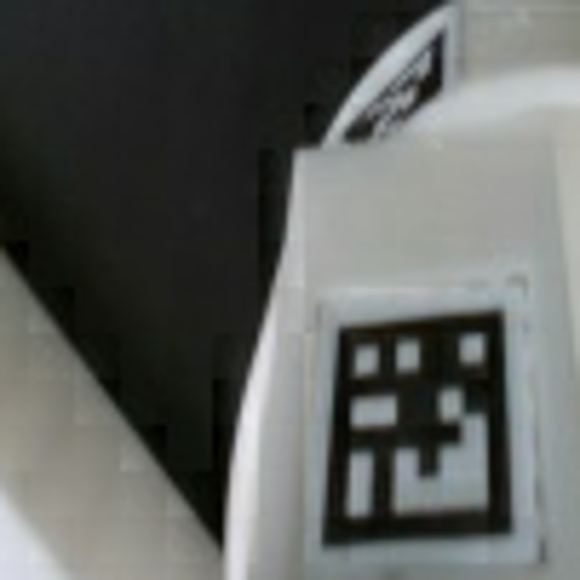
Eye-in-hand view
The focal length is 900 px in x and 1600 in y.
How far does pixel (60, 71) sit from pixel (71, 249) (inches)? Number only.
0.8

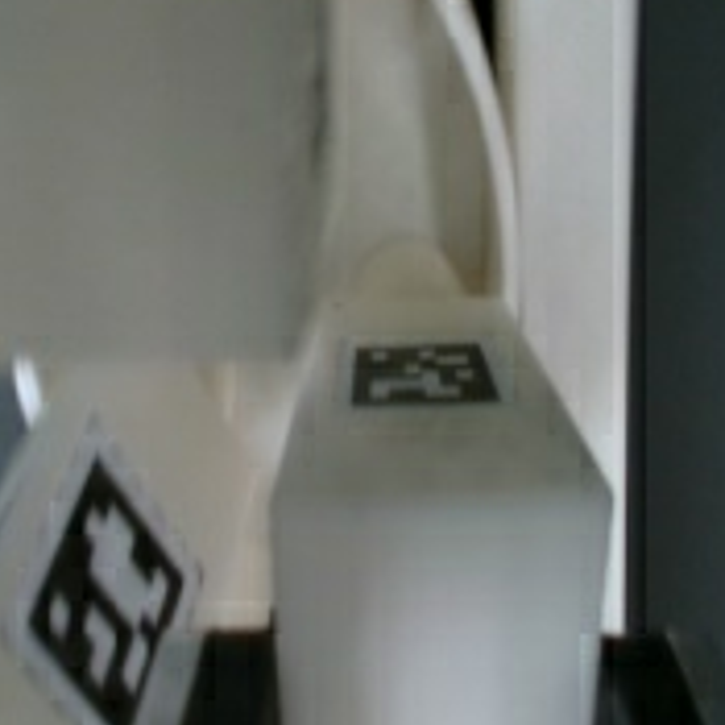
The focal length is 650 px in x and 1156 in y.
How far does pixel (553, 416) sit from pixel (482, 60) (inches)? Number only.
1.8

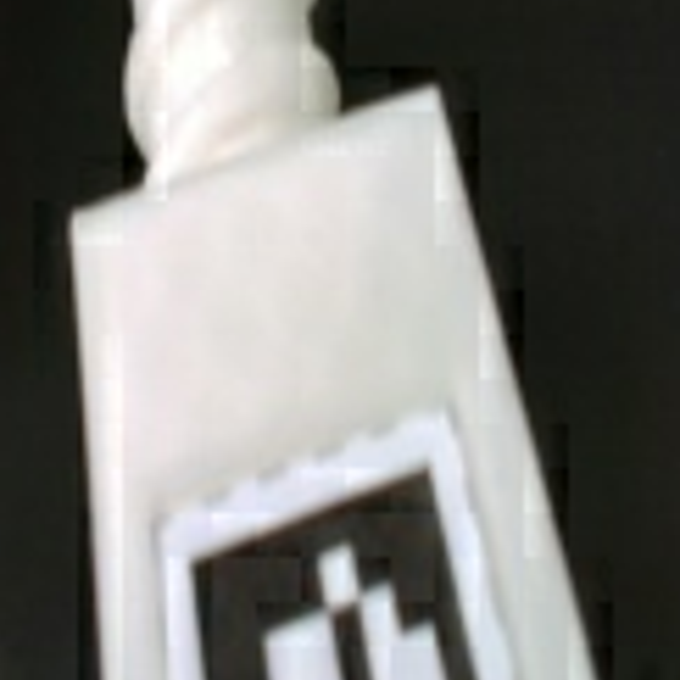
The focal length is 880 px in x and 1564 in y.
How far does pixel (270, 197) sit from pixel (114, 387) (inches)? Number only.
0.7

